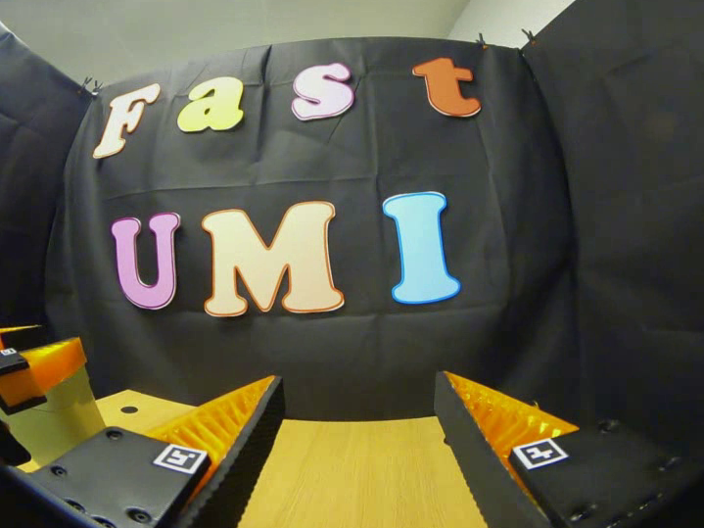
[request] ok so the point at column 575, row 189 and the point at column 166, row 133, which one is further away from the camera in this shot
[A] the point at column 575, row 189
[B] the point at column 166, row 133
[reply] [B]
[request] Estimate depth: the point at column 479, row 85.
[A] 0.799 m
[B] 1.708 m
[C] 3.650 m
[D] 7.798 m
[reply] [A]
[request] Find the depth of the point at column 171, row 301.
[A] 0.448 m
[B] 0.776 m
[reply] [B]
[request] What distance is the point at column 224, row 69 from the camera at?
[A] 0.445 m
[B] 0.839 m
[reply] [B]
